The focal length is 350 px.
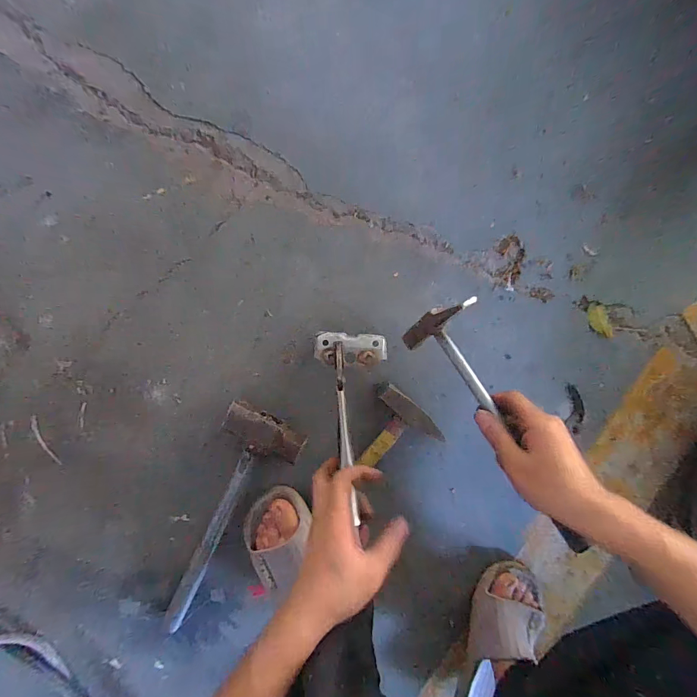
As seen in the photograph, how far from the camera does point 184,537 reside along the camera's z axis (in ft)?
1.661

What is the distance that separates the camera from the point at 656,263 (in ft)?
1.643

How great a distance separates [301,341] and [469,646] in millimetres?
521

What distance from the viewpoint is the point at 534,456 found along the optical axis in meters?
0.312

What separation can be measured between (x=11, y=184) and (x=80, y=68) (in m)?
0.160

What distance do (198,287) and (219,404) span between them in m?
0.158

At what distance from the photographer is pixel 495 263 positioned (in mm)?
489

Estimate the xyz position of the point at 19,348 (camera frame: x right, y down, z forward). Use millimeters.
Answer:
(-428, 0, 457)

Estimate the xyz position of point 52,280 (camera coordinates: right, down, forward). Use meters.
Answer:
(-0.377, -0.087, 0.447)

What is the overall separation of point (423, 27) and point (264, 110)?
218 mm

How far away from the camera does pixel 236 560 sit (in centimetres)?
50.6

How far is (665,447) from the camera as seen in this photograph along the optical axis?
54.9 centimetres

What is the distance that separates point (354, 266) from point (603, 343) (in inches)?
15.11

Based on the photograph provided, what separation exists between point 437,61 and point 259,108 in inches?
8.97

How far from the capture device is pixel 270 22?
0.424 m

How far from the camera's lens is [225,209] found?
450 millimetres

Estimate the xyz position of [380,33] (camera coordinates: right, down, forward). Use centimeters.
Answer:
(3.9, -38.5, 42.9)

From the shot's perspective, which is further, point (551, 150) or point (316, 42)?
point (551, 150)

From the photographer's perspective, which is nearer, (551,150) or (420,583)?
(551,150)

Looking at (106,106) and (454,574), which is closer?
(106,106)

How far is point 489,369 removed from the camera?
1.663 ft
